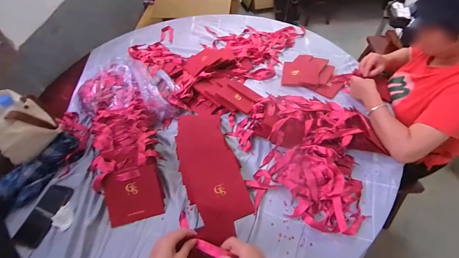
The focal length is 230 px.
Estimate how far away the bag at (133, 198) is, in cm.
63.2
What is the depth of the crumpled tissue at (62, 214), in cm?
62.4
